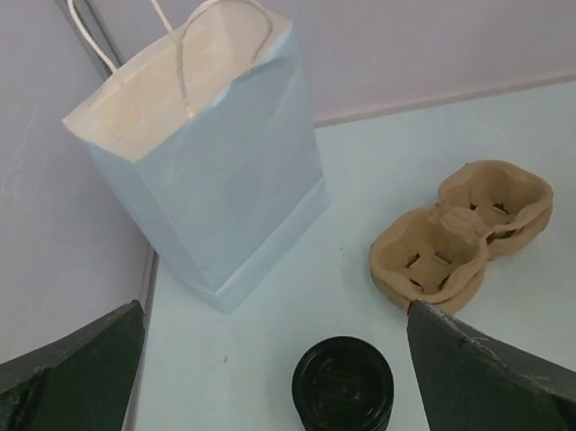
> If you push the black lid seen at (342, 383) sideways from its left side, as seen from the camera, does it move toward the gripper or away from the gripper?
Away from the gripper
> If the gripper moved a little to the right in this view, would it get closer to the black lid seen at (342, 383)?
Yes
